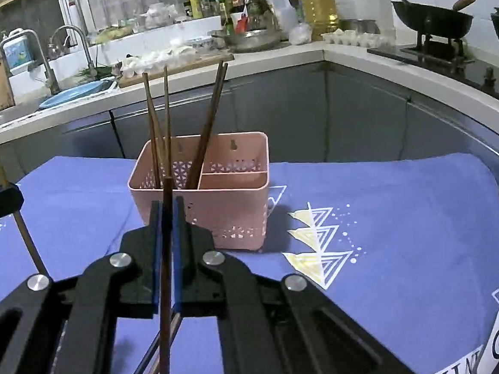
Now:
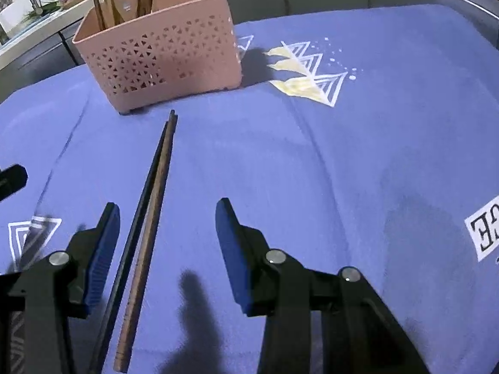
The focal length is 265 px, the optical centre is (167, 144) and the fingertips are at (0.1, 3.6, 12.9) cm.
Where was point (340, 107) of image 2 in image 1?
[332, 291]
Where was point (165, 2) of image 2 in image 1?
[216, 158]
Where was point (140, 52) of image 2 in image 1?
[184, 212]
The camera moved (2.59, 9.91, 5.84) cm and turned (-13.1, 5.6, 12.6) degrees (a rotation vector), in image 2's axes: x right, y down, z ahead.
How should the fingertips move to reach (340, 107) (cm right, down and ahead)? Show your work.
Same point in image 1: (332, 291)
Lens distortion: too large to triangulate
Depth by eye ≈ 19.9 cm
Right of the camera ≈ 15.6 cm
Down from the camera ≈ -3.3 cm
Offset = (right, down, depth) − fingertips = (15.6, -3.3, 19.9) − (0.1, 3.6, 12.9) = (15.5, -6.9, 7.0) cm
Between the fingers? no
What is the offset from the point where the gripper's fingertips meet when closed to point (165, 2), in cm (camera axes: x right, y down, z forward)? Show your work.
Same point in image 1: (216, 158)
Lens distortion: too large to triangulate
Depth by eye ≈ 29.2 cm
Right of the camera ≈ -0.2 cm
Down from the camera ≈ -17.4 cm
Offset = (right, down, depth) − fingertips = (-0.2, -17.4, 29.2) − (0.1, 3.6, 12.9) = (-0.3, -21.0, 16.3) cm
Between the fingers? no
